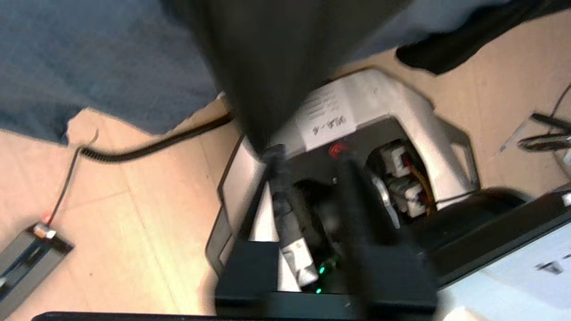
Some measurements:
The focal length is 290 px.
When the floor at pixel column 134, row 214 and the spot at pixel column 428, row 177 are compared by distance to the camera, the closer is the spot at pixel column 428, row 177.
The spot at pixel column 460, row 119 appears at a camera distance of 868 mm.
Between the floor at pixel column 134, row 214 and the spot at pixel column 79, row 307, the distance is 281 mm.
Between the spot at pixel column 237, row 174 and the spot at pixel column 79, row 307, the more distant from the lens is the spot at pixel column 79, row 307.
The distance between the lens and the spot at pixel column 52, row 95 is 227 mm.
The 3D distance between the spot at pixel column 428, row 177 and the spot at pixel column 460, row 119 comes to 405 mm.
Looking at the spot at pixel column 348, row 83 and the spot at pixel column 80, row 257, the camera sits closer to the spot at pixel column 348, row 83.
